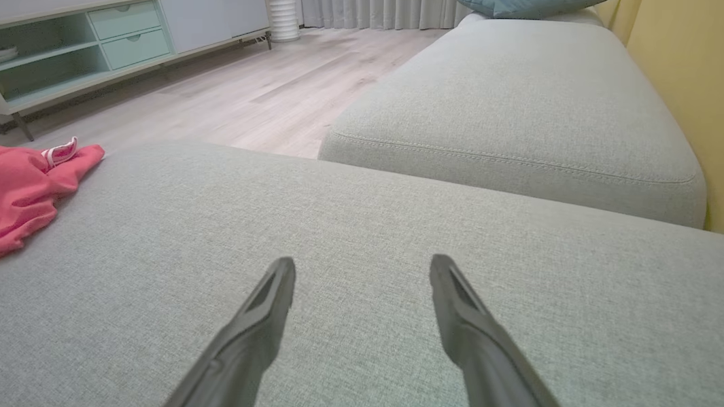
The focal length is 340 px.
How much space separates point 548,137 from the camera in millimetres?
465

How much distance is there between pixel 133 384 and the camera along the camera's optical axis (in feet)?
0.55

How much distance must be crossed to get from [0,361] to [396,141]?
47.6cm

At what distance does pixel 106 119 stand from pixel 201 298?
2.04m

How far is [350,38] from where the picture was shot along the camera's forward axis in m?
3.23

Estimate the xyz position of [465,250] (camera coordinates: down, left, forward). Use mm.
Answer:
(34, -74, 239)

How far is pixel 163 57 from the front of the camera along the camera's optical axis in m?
2.14

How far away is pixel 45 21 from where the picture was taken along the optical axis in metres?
1.68

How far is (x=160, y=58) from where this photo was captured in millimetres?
2122

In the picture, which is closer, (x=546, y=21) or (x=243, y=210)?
(x=243, y=210)

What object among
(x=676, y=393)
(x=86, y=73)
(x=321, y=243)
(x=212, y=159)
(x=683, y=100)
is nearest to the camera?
(x=676, y=393)

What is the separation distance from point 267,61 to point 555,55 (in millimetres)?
2305

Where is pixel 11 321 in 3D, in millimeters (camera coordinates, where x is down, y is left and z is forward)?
(80, 242, 210)

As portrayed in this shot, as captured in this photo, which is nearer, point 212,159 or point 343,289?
point 343,289

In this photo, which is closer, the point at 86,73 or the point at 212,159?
the point at 212,159

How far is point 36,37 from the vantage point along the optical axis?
5.414ft

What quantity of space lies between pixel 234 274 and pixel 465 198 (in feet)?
0.69

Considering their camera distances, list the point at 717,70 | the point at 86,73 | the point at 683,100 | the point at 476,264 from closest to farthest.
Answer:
1. the point at 476,264
2. the point at 717,70
3. the point at 683,100
4. the point at 86,73

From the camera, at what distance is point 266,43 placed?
320.5 cm

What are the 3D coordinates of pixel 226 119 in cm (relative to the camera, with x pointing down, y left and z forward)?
(-39.5, 64.7, 163.0)

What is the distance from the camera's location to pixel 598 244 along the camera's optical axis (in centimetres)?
24.3

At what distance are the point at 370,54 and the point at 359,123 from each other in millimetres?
2258

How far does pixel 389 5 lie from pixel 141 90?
2435 mm
